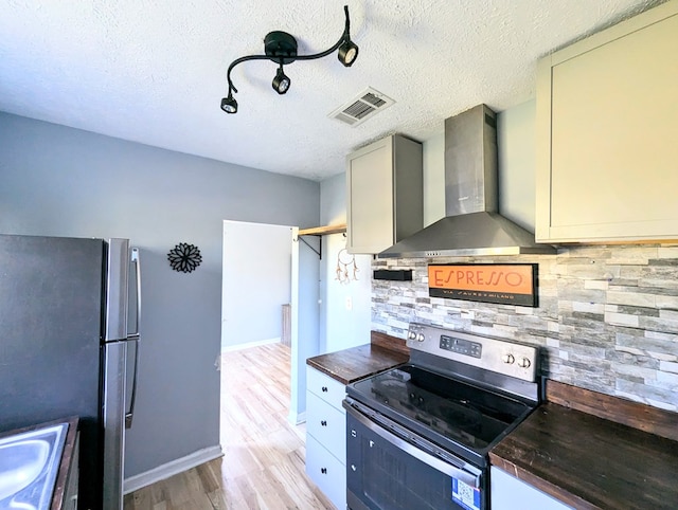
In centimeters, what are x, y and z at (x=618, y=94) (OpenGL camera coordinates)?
(100, 58, -103)

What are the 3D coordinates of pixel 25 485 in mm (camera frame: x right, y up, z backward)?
(-1162, -855, -1062)

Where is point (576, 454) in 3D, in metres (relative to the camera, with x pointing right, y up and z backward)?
(0.86, -0.72, -1.03)

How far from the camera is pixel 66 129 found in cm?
186

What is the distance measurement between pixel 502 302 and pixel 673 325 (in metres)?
0.62

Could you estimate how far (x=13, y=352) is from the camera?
1322mm

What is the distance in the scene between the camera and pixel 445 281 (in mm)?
1895

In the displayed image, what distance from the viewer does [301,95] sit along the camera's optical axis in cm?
149

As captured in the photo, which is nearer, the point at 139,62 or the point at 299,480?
the point at 139,62

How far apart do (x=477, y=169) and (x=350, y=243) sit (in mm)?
1010

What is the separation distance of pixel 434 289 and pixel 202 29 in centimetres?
182

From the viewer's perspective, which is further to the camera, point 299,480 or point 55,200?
point 299,480

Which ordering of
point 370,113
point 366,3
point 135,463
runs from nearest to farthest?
1. point 366,3
2. point 370,113
3. point 135,463

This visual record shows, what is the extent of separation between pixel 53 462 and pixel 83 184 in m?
1.61

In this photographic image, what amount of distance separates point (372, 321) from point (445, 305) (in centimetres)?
70

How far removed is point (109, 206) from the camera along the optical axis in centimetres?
199

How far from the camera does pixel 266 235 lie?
5645mm

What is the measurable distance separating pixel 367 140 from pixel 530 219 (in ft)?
3.84

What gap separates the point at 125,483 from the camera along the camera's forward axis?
203cm

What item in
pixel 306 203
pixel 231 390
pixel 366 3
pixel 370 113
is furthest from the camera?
pixel 231 390

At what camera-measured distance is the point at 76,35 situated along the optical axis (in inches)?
42.9

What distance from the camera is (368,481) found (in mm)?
1534
